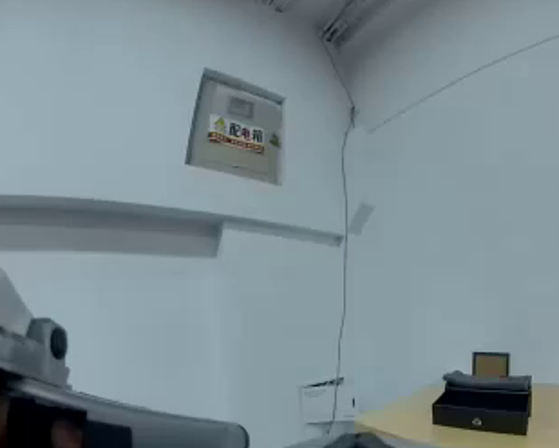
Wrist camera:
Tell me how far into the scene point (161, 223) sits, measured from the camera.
4.0 feet
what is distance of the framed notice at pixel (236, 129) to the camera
4.6 feet
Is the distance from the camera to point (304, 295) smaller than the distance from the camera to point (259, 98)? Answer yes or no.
Yes
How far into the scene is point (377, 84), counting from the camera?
5.4 feet
